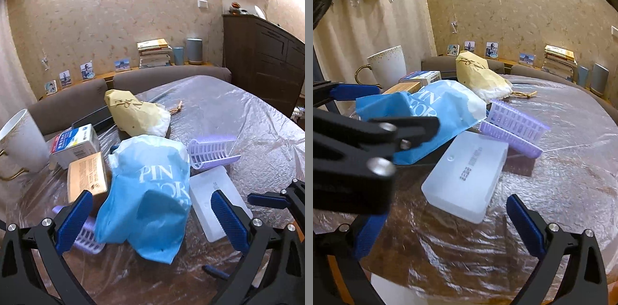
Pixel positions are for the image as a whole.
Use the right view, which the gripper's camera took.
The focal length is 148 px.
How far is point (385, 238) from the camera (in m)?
0.120
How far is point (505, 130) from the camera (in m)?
0.157
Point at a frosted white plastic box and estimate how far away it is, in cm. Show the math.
Pixel: (466, 180)
Edges: (437, 162), (496, 185)
Apparent span = sqrt((496 - 437)**2 + (185 - 162)**2) = 63 px
Physical span ~ 5.6 cm
Depth = focal length * physical span / apparent span = 148 * 5.6 / 63 = 13.2 cm
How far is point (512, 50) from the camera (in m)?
0.993
